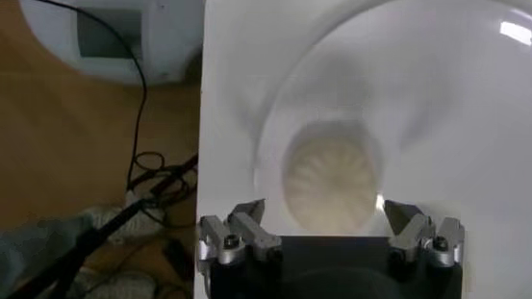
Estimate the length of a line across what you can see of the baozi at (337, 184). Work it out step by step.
True size ≈ 7.4 cm
Edges: (284, 184), (376, 184)
Apparent size = 376 − 284 = 92 px
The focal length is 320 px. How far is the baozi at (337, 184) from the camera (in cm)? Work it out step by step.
Distance = focal length × true size / apparent size = 320 × 7.4 / 92 = 25.7 cm
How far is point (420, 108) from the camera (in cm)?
28.3
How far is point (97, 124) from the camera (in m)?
1.045
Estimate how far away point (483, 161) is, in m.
0.285
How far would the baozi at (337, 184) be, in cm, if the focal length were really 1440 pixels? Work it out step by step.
Distance = focal length × true size / apparent size = 1440 × 7.4 / 92 = 115.8 cm
